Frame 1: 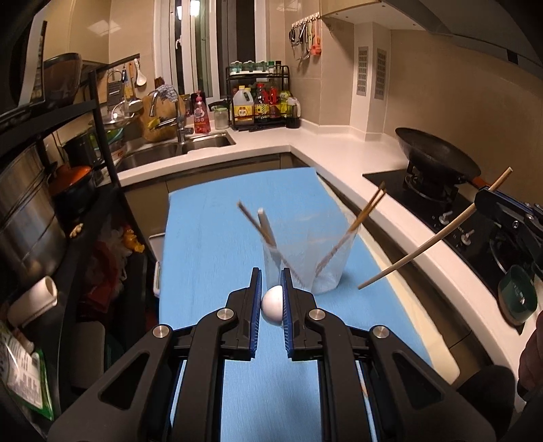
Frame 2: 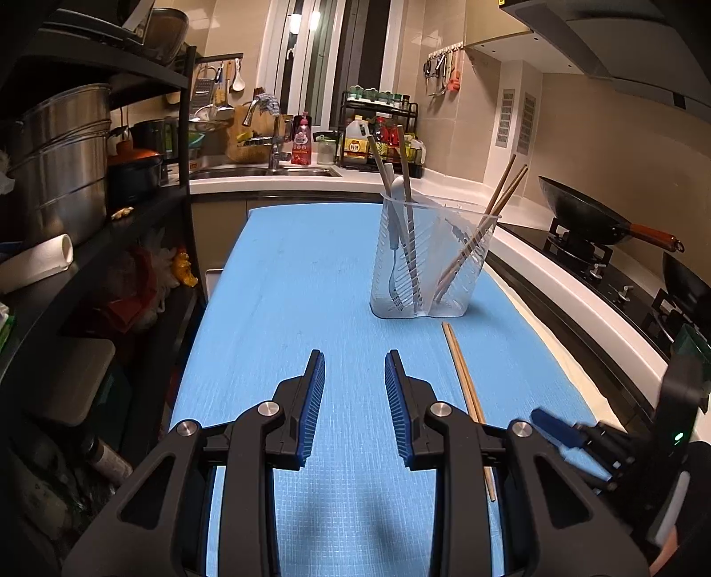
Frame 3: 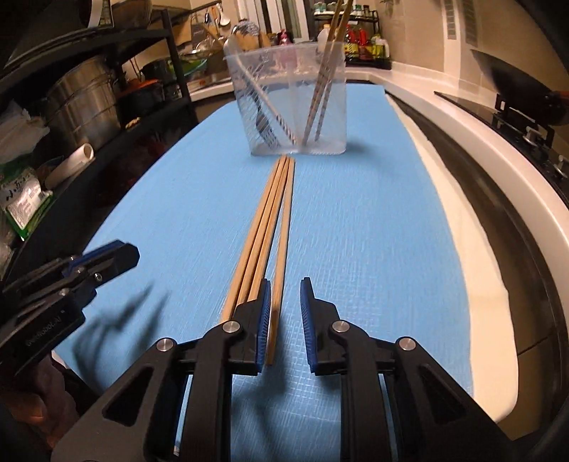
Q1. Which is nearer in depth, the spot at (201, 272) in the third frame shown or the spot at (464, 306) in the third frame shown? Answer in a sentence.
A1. Of the spot at (201, 272) in the third frame shown and the spot at (464, 306) in the third frame shown, the shallower in depth is the spot at (464, 306) in the third frame shown.

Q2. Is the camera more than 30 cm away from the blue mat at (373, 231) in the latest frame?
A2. Nope.

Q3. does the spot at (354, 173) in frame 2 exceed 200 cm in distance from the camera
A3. Nope.

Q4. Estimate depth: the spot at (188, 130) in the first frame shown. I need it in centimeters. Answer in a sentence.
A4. The spot at (188, 130) in the first frame shown has a depth from the camera of 108.5 cm.

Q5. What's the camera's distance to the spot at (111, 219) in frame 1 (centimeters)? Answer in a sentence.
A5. The estimated depth of the spot at (111, 219) in frame 1 from the camera is 77.7 cm.

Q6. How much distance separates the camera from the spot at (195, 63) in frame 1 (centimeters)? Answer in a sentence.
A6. The spot at (195, 63) in frame 1 appears at a camera distance of 105.1 cm.

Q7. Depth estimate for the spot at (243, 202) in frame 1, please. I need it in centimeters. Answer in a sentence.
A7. The spot at (243, 202) in frame 1 has a depth from the camera of 62.6 cm.

